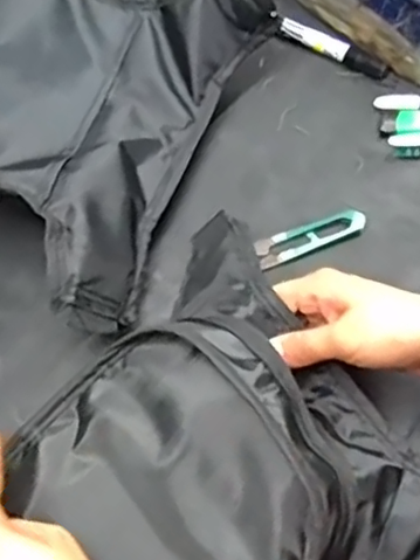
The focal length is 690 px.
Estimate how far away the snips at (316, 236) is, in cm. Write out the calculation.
Opposite edges: (258, 256), (366, 218)
Actual size ≈ 8.5 cm
Size in pixels = √((366 − 258)² + (256 − 218)²) = 114 px
Depth = focal length × actual size ÷ size in pixels = 690 × 8.5 ÷ 114 = 51.4 cm
